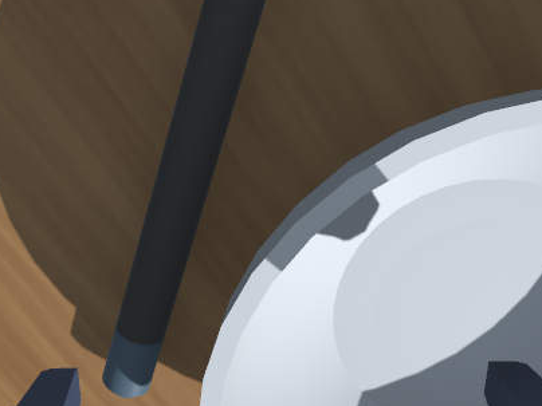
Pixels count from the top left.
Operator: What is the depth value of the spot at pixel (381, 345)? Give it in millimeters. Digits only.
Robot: 141
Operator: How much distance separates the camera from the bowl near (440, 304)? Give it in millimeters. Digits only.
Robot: 138
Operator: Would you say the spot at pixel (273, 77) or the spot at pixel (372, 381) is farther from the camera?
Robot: spot at pixel (372, 381)
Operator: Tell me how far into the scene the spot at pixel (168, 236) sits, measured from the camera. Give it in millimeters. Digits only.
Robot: 124
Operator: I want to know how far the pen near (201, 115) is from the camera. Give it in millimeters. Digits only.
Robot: 115
